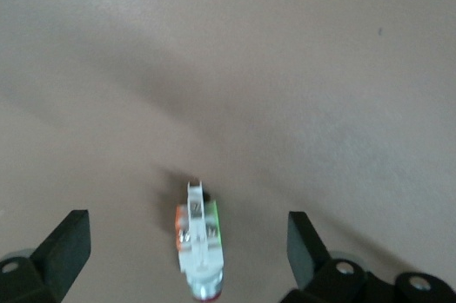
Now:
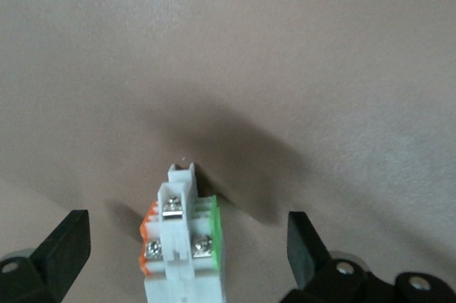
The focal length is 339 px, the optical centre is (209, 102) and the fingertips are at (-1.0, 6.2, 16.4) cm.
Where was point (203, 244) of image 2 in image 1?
[213, 230]
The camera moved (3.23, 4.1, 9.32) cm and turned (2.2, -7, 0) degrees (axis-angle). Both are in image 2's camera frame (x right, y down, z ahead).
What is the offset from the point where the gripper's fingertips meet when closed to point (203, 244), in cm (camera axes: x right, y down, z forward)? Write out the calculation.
In image 1: (213, 230)
Lens distortion: small
Corrected for the turn = (213, 230) rotated by (-2.2, 7, 0) degrees = (255, 246)
Shift in x = 255 − 203 = 52 px
Pixels from centre = 255 − 209 = 46 px
Depth = (focal length × move right − pixels from centre × move ahead) / shift = (339 × 3.23 − 46 × 9.32) / 52 = (1094.97 − 428.72) / 52 = 666.25 / 52 = 12.8 cm
Right of the camera = (x − centre x) × depth / focal length = (203 − 209) × 12.8 / 339 = -0.2 cm
Down from the camera = (y − centre y) × depth / focal length = (244 − 102) × 12.8 / 339 = 5.4 cm
From the fingertips = (right, down, depth) − fingertips = (-0.2, 5.4, 12.8) − (-1.0, 6.2, 16.4) = (0.8, -0.8, -3.6) cm
Would closing now pinch that exact spot? maybe
